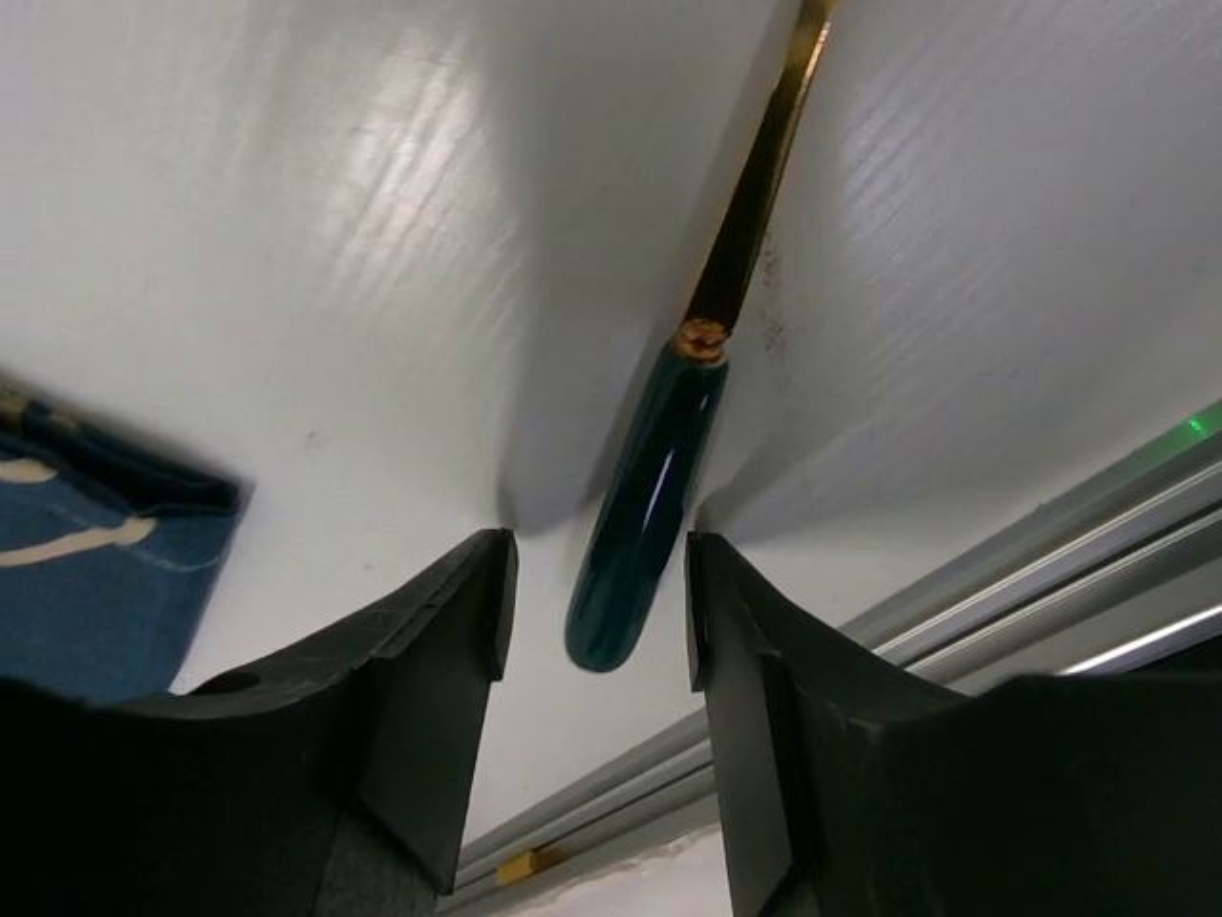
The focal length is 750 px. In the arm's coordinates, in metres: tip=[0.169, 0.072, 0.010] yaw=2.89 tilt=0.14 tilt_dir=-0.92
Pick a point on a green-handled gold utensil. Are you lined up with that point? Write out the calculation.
Green-handled gold utensil: at (642, 514)
Where the gripper would land: (598, 549)
Gap right in the picture: about 0.009 m
Gap up in the picture: about 0.017 m
Picture right, in the arm's axes = (cos(yaw), sin(yaw)) = (cos(2.89), sin(2.89)) = (-0.969, 0.249)
Picture up, in the arm's axes = (-sin(yaw), cos(yaw)) = (-0.249, -0.969)
Move = gap right * picture right + gap up * picture up = 0.009 * (-0.969, 0.249) + 0.017 * (-0.249, -0.969) = (-0.013, -0.014) m
Target = tip + move = (0.169, 0.072) + (-0.013, -0.014) = (0.156, 0.058) m
Length of the move = sqrt((-0.013)^2 + (-0.014)^2) = 0.019 m
Lined up (within 0.02 m)? 0.019 < 0.02, so yes
